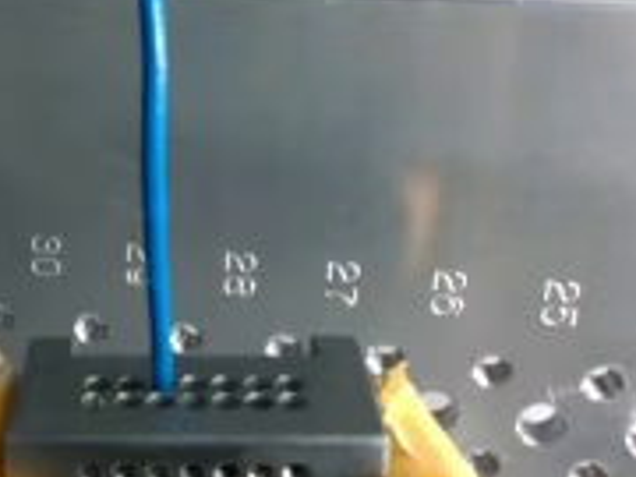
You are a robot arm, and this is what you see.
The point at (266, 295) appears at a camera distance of 20.9 centimetres.
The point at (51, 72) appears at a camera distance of 20.0 centimetres.
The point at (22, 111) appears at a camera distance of 20.2 centimetres.
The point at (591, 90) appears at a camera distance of 19.5 centimetres.
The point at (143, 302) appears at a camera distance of 21.2 centimetres.
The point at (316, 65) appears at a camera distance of 19.7 centimetres.
